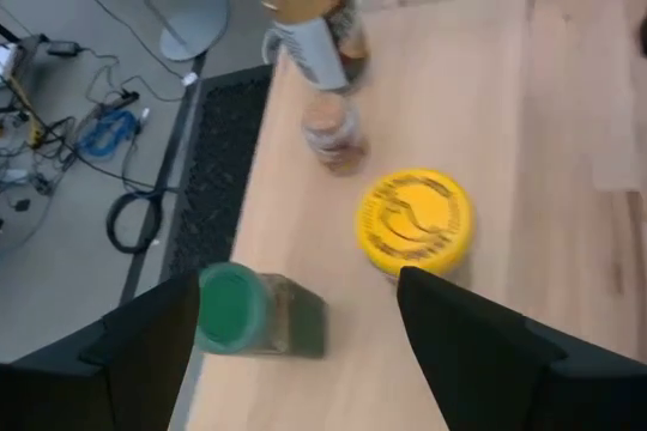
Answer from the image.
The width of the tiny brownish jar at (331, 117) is 37 mm.
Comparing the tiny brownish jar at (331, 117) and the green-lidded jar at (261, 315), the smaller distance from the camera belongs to the green-lidded jar.
